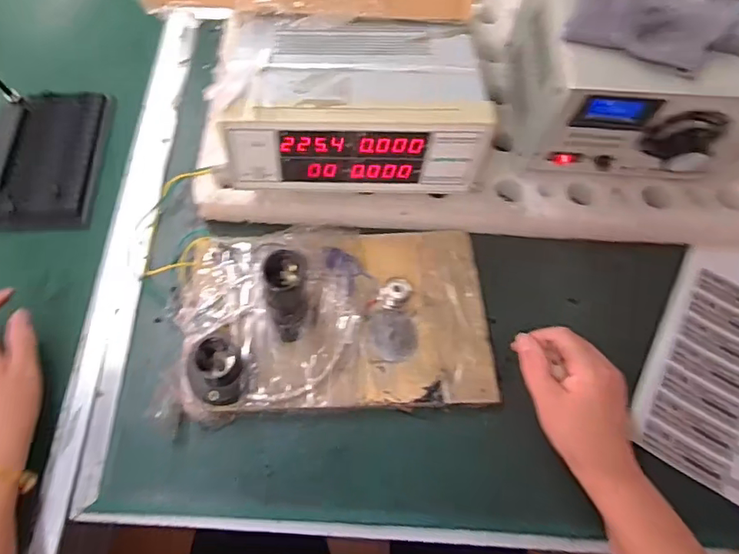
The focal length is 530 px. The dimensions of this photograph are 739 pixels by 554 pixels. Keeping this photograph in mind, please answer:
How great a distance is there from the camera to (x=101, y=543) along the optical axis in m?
0.49

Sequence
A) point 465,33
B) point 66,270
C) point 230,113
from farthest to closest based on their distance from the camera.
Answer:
1. point 66,270
2. point 465,33
3. point 230,113

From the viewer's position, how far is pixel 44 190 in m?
0.53

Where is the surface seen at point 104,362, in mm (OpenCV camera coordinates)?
(-246, 79, 470)

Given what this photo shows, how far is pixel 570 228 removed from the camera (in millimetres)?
535

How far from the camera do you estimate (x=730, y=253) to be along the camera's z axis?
1.803 feet

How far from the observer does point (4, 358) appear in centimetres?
42.9

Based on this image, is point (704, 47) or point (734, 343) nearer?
point (704, 47)

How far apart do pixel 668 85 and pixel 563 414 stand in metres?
0.27

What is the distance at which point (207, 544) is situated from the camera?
588mm

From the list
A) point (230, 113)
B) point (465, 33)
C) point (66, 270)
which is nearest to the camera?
point (230, 113)

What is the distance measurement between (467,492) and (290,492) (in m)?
0.15

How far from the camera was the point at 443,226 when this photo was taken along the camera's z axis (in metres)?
0.53

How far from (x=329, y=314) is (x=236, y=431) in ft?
0.42

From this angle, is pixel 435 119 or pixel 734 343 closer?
pixel 435 119

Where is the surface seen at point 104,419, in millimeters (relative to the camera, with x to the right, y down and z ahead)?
(-232, 124, 449)

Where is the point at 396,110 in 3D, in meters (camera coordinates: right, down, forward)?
(0.020, -0.131, 0.412)

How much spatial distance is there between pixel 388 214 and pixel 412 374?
14.9 centimetres

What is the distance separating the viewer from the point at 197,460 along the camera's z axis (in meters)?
0.45

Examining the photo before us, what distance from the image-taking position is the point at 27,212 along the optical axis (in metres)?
0.52

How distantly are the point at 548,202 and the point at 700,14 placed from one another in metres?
0.19

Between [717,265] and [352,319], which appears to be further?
[717,265]

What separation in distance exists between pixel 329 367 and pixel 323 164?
175 mm
